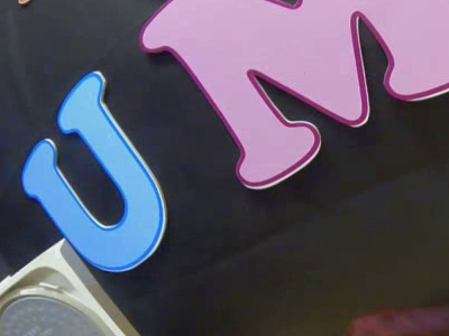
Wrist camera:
> How do point 137,142 and point 408,148 compare, which is closer to the camera?
point 408,148
> What's the z-distance of point 372,225 from the camera? I need it in meters. Roughly is fine. Digits only.
0.42
> does point 285,88 sit further than 0.3 m away from the lens
Answer yes or no.
Yes
